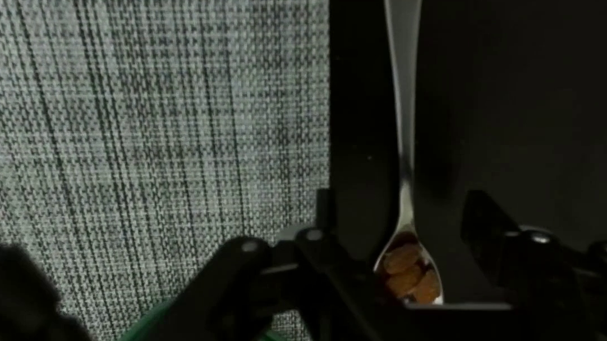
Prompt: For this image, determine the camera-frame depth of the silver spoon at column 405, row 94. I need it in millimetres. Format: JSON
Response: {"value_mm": 160}

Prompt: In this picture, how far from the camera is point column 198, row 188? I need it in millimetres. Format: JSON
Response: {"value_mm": 171}

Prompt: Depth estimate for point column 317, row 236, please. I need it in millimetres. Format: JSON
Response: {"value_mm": 123}

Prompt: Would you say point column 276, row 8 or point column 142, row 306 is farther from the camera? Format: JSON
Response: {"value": "point column 142, row 306"}

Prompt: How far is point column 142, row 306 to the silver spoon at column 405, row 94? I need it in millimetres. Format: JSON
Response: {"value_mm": 149}

